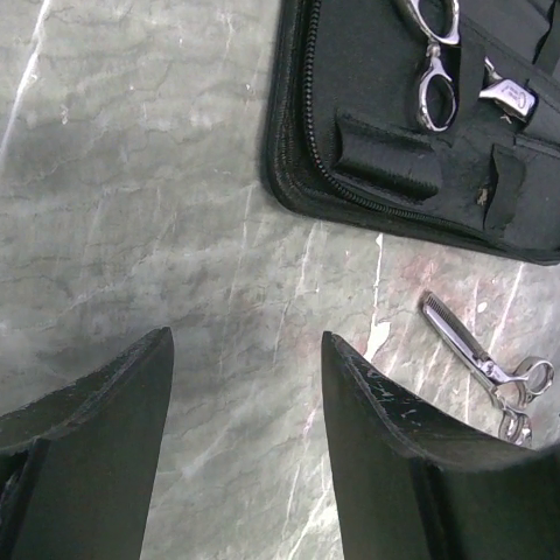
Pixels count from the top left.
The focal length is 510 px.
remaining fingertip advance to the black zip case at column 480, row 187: 96 mm.
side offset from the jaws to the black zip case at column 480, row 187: Right by 101 mm.
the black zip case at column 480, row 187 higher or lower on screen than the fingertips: Higher.
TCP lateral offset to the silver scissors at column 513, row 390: Right by 154 mm.
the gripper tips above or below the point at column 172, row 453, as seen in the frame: Above.
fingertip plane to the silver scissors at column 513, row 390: 62 mm.
